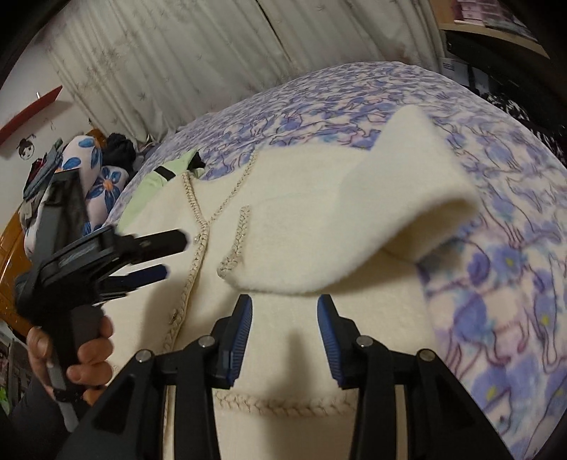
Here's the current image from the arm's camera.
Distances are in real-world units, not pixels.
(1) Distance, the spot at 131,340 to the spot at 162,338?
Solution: about 8.5 centimetres
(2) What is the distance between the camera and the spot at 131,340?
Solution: about 23.9 centimetres
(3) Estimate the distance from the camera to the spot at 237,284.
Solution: about 23.1 centimetres
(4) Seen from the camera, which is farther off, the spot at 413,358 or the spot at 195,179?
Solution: the spot at 195,179
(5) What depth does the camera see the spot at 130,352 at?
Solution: about 22.5 centimetres
